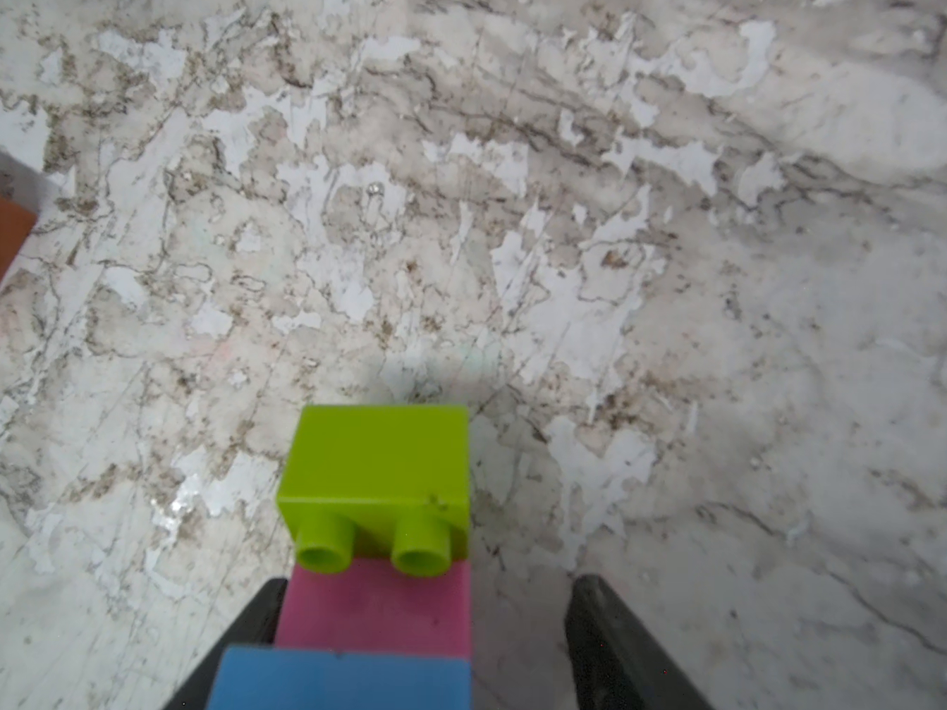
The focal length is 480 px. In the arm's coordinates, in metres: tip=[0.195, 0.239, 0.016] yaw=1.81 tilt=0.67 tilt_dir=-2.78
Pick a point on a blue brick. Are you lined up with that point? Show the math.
Blue brick: pixel (302, 707)
Spot straight below the gripper: (428, 593)
Offset right in the image: about -0.011 m
Offset up in the image: about 0.002 m
Image right, in the arm's axes = (cos(yaw), sin(yaw)) = (cos(1.81), sin(1.81)) = (-0.237, 0.972)
Image up, in the arm's axes = (-sin(yaw), cos(yaw)) = (-0.972, -0.237)
Move = offset right * image right + offset up * image up = -0.011 * (-0.237, 0.972) + 0.002 * (-0.972, -0.237) = (0.001, -0.011) m
Target = tip + move = (0.195, 0.239) + (0.001, -0.011) = (0.196, 0.228) m
Distance to move = sqrt(0.001^2 + (-0.011)^2) = 0.011 m
Lined up (within 0.02 m)? 0.011 < 0.02, so yes
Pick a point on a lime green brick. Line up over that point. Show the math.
Lime green brick: pixel (372, 496)
Spot straight below the gripper: (428, 593)
Offset right in the image: about -0.006 m
Offset up in the image: about 0.023 m
Image right, in the arm's axes = (cos(yaw), sin(yaw)) = (cos(1.81), sin(1.81)) = (-0.237, 0.972)
Image up, in the arm's axes = (-sin(yaw), cos(yaw)) = (-0.972, -0.237)
Move = offset right * image right + offset up * image up = -0.006 * (-0.237, 0.972) + 0.023 * (-0.972, -0.237) = (-0.021, -0.011) m
Target = tip + move = (0.195, 0.239) + (-0.021, -0.011) = (0.174, 0.228) m
Distance to move = sqrt((-0.021)^2 + (-0.011)^2) = 0.024 m
Already lined up (within 0.02 m)? 0.024 >= 0.02, so no
